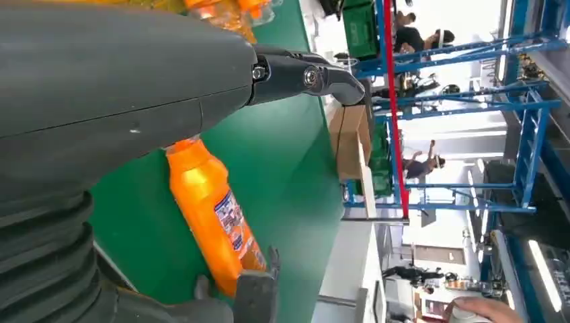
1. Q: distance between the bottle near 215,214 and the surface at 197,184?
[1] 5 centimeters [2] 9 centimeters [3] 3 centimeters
[1] 5 centimeters
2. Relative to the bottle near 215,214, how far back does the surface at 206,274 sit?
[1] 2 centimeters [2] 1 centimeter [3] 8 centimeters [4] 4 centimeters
[3] 8 centimeters
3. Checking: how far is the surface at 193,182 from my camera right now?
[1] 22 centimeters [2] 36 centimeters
[2] 36 centimeters
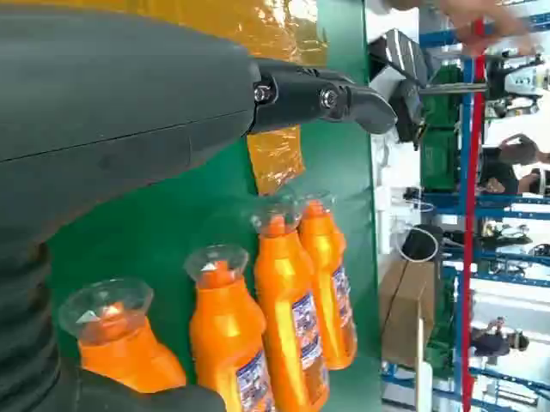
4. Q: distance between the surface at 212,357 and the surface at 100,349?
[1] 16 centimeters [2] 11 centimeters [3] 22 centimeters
[2] 11 centimeters
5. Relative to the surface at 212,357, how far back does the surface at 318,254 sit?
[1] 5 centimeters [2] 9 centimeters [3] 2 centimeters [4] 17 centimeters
[4] 17 centimeters
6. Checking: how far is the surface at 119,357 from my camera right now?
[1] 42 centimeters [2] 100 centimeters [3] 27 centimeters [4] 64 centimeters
[3] 27 centimeters
